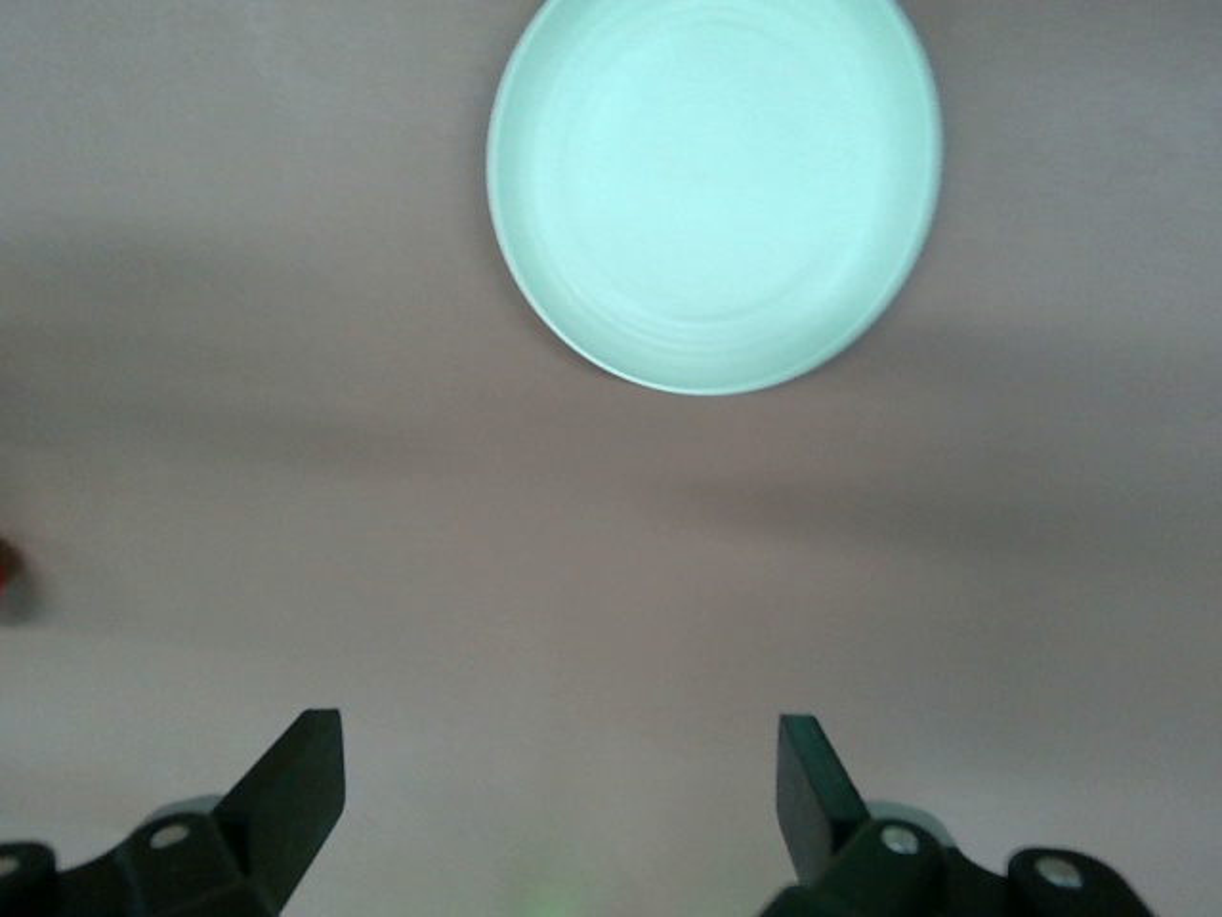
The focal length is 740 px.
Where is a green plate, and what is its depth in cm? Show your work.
Position in the image: (715, 167)
Edge pixels: (489, 196), (936, 196)
Span in pixels = 936 - 489 = 447 px
True span ≈ 23.4 cm
Depth = focal length * true span / span in pixels = 740 * 23.4 / 447 = 38.7 cm
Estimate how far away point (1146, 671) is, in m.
0.49
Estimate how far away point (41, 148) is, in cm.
41.6
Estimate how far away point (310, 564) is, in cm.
50.2
